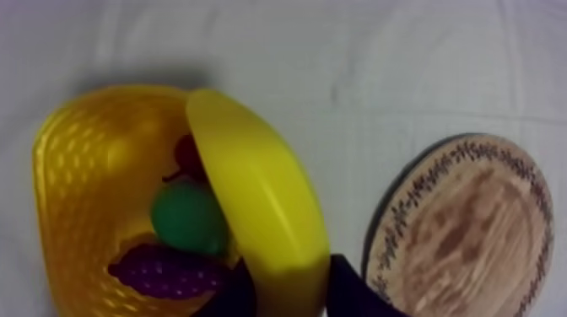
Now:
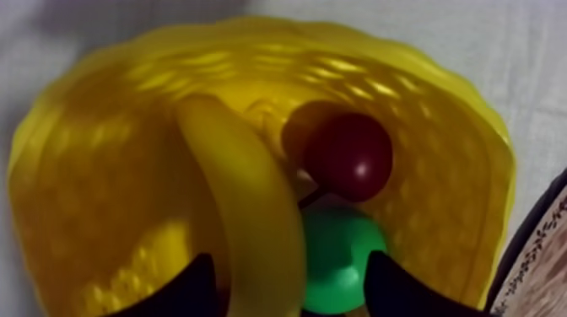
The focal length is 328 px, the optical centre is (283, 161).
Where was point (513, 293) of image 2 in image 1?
[389, 268]
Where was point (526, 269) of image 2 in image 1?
[394, 244]
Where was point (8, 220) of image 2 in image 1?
[23, 214]
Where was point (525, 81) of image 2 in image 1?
[350, 92]
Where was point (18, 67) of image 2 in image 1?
[35, 119]
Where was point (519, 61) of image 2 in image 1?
[341, 80]
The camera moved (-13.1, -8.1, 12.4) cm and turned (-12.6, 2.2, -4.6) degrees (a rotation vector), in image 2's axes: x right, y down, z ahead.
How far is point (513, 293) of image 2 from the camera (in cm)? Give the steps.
Match in image 1: (389, 268)
Lens distortion: too large to triangulate
Depth by eye ≈ 24.8 cm
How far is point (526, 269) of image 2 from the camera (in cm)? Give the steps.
Match in image 1: (394, 244)
Lens distortion: too large to triangulate
Depth by eye ≈ 24.2 cm
